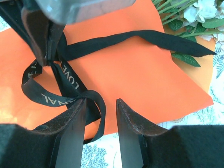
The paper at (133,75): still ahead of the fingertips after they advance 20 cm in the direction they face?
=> Nope
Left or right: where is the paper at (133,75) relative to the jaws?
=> Right
